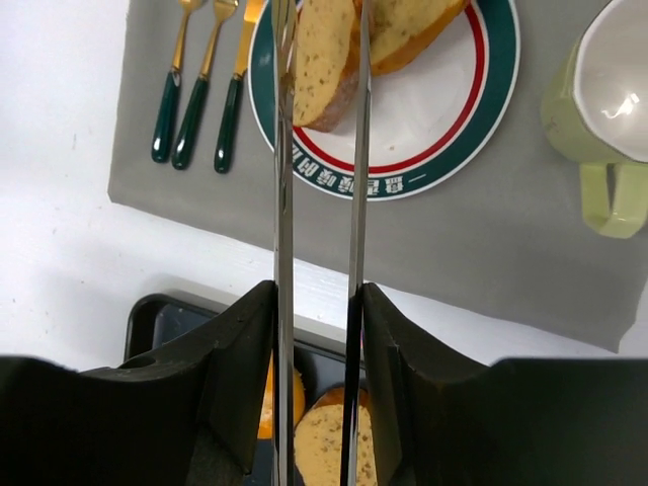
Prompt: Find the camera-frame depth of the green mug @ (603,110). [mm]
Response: 268

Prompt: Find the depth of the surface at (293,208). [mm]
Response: 325

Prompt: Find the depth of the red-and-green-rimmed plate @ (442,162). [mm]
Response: 290

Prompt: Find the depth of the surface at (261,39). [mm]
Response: 309

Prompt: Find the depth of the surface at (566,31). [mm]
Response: 271

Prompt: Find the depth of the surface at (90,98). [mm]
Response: 394

